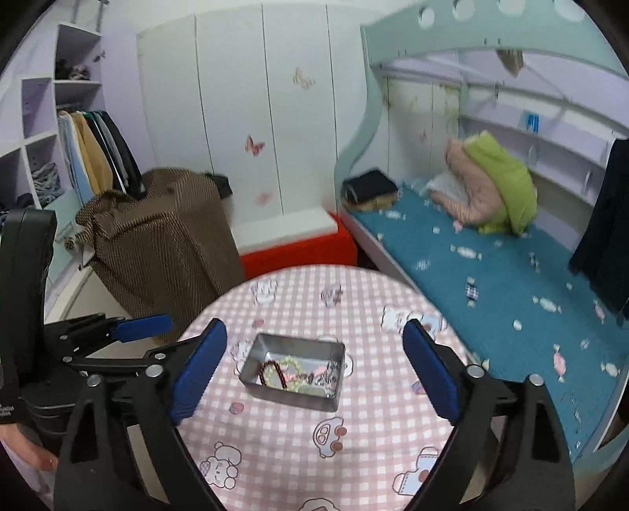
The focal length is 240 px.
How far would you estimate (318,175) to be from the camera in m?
1.527

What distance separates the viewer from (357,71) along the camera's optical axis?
1189mm

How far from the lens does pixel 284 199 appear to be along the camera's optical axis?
155.6 cm

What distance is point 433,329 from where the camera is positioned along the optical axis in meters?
0.412

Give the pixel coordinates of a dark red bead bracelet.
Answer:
(269,368)

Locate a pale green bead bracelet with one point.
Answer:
(290, 361)

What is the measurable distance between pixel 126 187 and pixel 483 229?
196.8 cm

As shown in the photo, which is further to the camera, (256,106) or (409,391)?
(256,106)

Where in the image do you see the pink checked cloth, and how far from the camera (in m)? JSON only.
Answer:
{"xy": [354, 291], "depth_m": 0.525}

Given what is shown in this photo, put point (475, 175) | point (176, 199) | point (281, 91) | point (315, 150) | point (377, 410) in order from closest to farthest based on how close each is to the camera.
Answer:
point (377, 410) < point (176, 199) < point (475, 175) < point (281, 91) < point (315, 150)

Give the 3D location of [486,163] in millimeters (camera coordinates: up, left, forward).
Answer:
(520, -966, 1039)

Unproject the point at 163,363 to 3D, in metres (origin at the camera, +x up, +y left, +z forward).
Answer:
(-0.043, 0.060, 0.076)

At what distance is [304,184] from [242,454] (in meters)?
1.489

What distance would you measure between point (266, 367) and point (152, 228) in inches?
23.88

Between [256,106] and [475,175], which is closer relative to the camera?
[475,175]

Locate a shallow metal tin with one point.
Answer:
[333, 393]

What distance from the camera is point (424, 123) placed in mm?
1478

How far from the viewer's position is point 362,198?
1.382 meters

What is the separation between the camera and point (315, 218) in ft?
4.929

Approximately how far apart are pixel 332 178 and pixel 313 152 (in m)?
0.223

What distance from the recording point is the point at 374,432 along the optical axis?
10.86 inches
